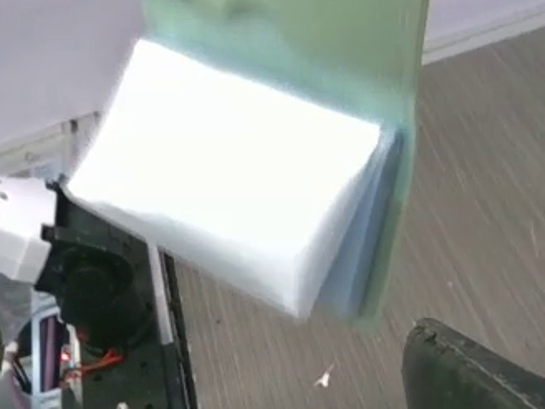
distance from camera to pixel 477,259	58.5 cm
pixel 477,259–pixel 53,221 distance	33.1 cm
range pixel 302,247 to pixel 360,4	6.5 cm
farther from viewpoint pixel 302,247 vs pixel 171,265	pixel 171,265
measured distance pixel 47,67 to pixel 358,355	46.3 cm
